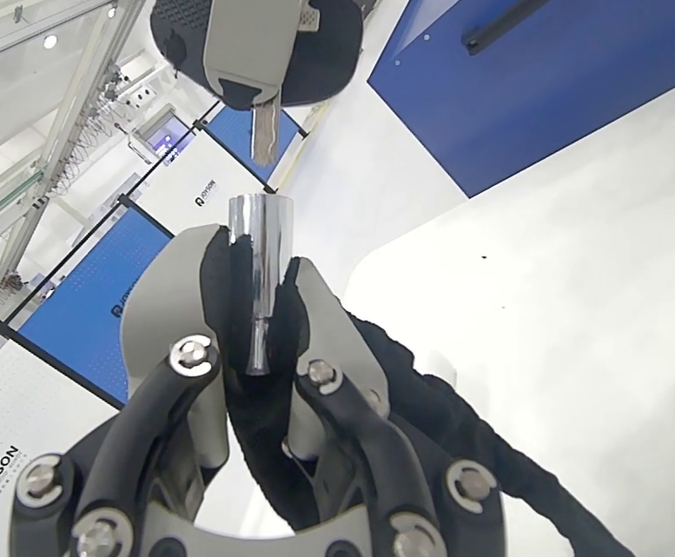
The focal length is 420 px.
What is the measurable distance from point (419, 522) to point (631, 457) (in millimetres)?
295

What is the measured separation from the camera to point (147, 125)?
18.836 ft

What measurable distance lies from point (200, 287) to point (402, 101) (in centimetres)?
62.0

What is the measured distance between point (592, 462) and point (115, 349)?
313.8 cm

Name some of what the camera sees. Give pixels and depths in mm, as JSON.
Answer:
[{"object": "table", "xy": [595, 323], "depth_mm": 377}, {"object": "lock", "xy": [256, 228], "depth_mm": 114}, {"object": "key", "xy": [264, 137], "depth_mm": 120}]

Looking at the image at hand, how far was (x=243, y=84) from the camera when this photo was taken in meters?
0.107

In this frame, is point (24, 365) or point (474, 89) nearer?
point (474, 89)

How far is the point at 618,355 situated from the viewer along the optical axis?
34.5 centimetres

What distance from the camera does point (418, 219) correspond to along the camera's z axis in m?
2.011

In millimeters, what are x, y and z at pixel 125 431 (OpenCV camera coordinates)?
(-37, 27, 69)

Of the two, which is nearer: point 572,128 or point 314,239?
point 572,128

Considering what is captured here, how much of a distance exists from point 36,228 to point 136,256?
11.264ft

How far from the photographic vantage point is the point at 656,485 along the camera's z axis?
0.273 m

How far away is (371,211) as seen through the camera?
247.3cm

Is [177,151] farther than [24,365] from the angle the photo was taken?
Yes

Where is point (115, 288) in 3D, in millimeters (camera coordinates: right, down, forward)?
(-1719, 80, 2999)

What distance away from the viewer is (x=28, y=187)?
5180 mm

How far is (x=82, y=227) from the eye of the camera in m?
5.386
